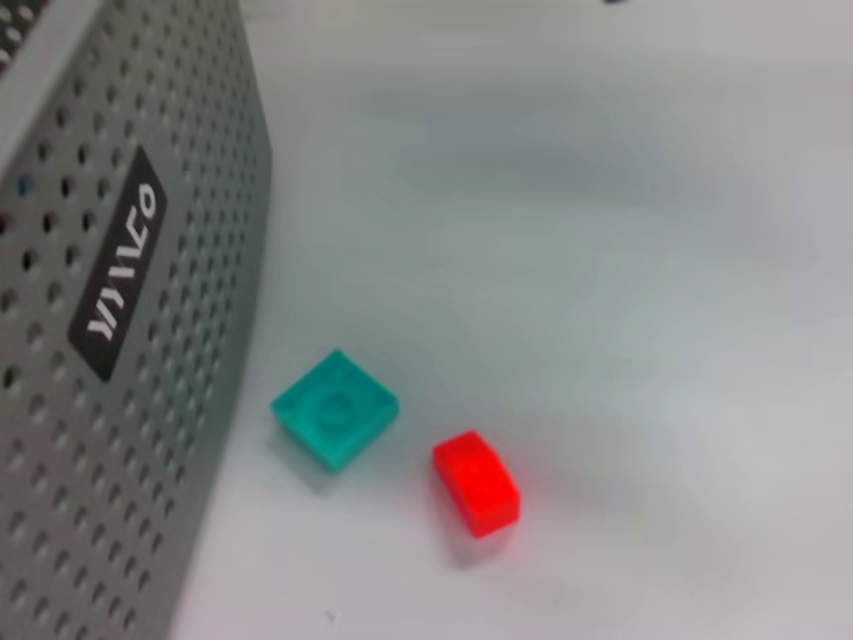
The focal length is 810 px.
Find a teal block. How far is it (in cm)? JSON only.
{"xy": [336, 407], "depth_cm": 27.6}
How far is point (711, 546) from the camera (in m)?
0.25
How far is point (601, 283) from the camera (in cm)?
30.9
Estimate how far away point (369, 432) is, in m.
0.27
